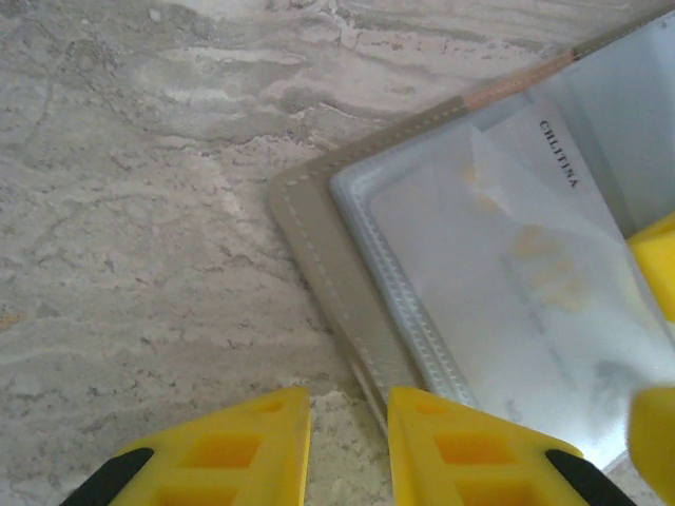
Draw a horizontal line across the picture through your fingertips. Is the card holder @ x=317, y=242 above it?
yes
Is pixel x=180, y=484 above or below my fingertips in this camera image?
below
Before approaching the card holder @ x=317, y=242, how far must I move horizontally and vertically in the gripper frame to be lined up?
left by 7 millimetres, then up by 31 millimetres
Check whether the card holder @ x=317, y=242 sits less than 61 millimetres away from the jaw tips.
yes
